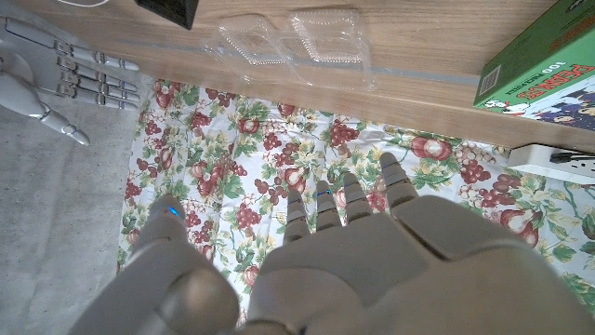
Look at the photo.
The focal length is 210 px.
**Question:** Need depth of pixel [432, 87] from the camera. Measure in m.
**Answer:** 0.367

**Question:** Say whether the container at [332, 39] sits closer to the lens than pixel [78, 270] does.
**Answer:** yep

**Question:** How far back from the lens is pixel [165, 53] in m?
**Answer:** 0.601

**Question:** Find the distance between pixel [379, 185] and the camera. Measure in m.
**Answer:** 0.593

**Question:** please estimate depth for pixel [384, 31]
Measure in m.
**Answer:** 0.277

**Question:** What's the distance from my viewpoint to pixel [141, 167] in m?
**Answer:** 0.891

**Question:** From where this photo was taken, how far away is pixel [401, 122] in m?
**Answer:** 0.562

